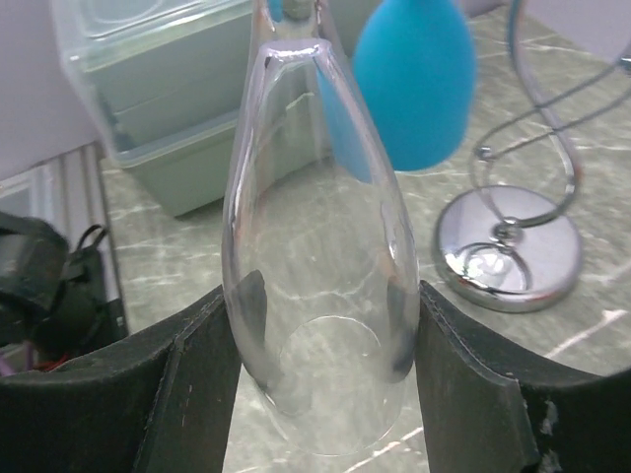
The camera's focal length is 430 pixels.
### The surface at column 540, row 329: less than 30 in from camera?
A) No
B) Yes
B

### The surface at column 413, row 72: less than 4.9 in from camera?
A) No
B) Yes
A

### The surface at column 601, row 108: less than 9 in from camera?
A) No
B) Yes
A

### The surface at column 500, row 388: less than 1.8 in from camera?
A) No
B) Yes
A

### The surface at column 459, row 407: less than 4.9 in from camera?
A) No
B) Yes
B

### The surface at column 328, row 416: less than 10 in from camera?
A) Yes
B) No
A

